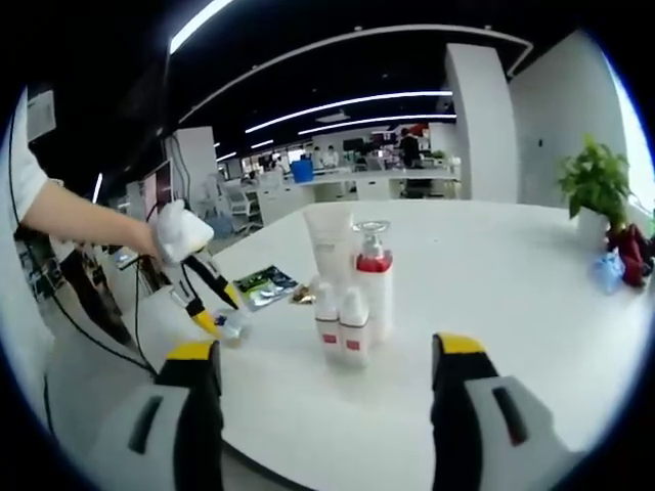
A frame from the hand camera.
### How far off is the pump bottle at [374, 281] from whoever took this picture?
9.0 in from the camera.

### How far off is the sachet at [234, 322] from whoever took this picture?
12.3 in from the camera.

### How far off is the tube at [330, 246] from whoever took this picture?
9.7 in from the camera.

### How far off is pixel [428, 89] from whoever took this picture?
124.1 in from the camera.

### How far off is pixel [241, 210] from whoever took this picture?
133.3 in from the camera.

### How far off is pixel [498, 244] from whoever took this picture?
17.8 in from the camera.

